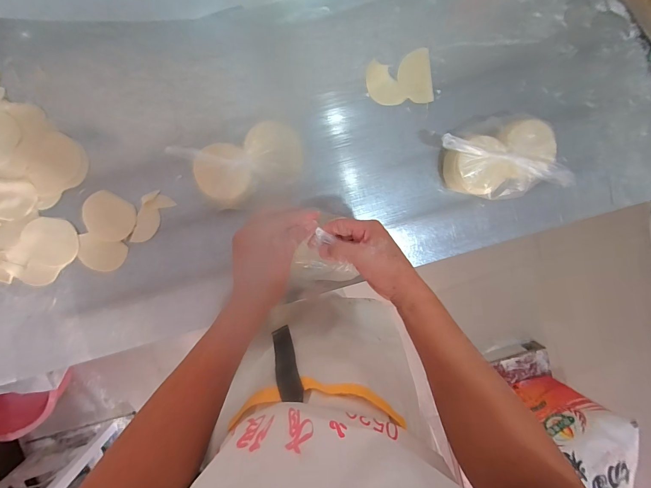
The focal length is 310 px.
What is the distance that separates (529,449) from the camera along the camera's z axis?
297 millimetres

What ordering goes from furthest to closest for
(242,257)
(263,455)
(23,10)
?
1. (23,10)
2. (242,257)
3. (263,455)

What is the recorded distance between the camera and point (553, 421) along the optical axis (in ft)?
4.161

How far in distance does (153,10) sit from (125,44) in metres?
0.067

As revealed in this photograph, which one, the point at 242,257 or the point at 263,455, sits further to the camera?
the point at 242,257

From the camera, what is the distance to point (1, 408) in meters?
1.194

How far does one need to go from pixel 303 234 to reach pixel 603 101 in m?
0.596

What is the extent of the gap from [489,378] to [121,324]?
577 mm

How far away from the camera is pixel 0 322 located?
0.540 m

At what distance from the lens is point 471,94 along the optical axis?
536 mm

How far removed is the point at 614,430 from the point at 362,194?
1413mm

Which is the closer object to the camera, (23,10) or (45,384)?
(23,10)

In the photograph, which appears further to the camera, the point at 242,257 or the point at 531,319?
the point at 531,319

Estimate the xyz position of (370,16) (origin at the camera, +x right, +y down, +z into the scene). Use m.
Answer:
(0.075, -0.379, 0.515)

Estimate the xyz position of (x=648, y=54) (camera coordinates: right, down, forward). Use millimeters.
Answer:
(571, -336, 547)

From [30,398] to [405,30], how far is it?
71.48 inches

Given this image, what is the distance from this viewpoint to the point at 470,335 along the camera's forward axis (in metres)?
1.691

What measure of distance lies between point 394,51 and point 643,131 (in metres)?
0.492

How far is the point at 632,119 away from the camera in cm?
56.9

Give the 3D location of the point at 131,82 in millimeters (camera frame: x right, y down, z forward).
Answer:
(-307, -256, 489)

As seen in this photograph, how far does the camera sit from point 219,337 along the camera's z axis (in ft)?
1.125

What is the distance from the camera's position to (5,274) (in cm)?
52.4

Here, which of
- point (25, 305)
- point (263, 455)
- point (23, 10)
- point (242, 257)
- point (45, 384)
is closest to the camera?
point (263, 455)
